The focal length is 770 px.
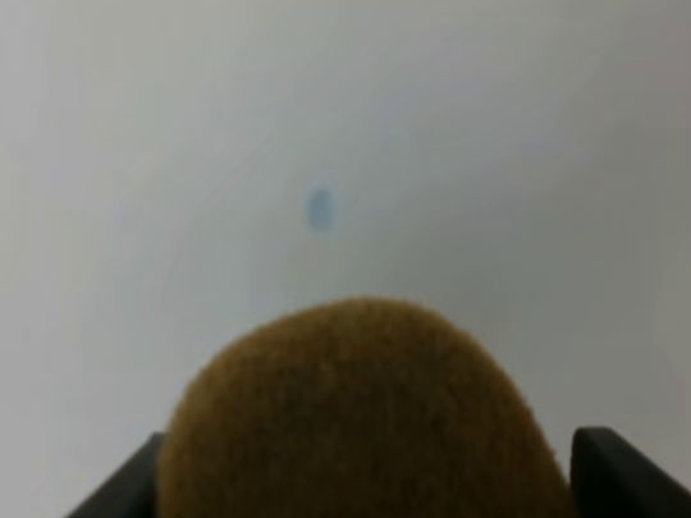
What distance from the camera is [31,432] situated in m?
0.178

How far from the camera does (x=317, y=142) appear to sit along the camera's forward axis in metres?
0.162

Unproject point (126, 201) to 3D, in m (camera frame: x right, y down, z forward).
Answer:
(-0.046, -0.012, 0.163)

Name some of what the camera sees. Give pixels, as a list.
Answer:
- kiwi (366, 444)

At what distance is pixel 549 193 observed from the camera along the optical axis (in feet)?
0.554

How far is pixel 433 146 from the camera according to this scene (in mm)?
164

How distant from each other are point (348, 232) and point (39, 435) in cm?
8.5

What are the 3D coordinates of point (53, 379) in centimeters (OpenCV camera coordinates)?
(-6.5, 2.7, 17.5)

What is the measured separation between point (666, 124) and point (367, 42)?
0.066m

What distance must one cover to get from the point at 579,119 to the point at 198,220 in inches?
3.29

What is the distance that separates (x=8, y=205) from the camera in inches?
6.40

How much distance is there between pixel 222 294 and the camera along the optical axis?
0.171 meters

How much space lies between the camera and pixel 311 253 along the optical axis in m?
0.169

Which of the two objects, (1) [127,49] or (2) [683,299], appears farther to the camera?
(2) [683,299]

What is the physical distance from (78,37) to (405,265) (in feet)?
0.265

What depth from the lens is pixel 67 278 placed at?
0.551ft
